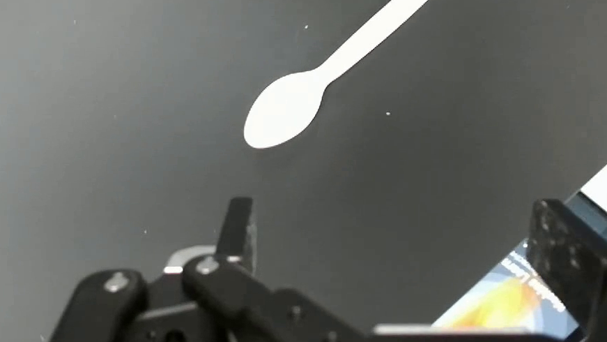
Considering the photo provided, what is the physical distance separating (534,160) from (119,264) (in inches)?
10.70

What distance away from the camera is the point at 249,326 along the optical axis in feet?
0.303

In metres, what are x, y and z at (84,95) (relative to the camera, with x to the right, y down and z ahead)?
(-0.126, -0.043, 0.293)

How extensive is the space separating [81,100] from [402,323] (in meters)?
0.254

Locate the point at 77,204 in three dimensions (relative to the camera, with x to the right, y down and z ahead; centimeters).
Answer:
(-14.1, 2.1, 31.8)

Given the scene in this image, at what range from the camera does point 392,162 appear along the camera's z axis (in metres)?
0.316

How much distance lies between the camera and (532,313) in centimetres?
64.5

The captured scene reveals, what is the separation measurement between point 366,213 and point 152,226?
0.136 m

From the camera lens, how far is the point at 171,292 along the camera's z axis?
0.115m

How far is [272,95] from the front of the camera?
29.8 cm

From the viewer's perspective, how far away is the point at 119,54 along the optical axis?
11.26 inches

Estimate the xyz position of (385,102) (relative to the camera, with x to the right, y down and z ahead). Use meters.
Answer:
(0.048, -0.040, 0.302)

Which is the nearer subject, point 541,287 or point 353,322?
point 353,322

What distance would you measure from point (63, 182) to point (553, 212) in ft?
0.898

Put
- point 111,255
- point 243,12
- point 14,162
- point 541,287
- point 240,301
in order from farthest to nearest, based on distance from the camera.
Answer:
point 541,287, point 111,255, point 14,162, point 243,12, point 240,301

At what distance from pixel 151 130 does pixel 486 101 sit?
20.0 cm

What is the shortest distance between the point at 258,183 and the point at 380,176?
7.6 centimetres

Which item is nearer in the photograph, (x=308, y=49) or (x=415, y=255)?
(x=308, y=49)

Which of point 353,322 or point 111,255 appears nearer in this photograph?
point 111,255

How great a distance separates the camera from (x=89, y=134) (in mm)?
302

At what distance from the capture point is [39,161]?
1.006 ft

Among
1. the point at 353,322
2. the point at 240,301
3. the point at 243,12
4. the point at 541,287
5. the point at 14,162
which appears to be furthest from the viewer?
the point at 541,287

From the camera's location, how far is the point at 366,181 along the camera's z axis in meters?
0.320
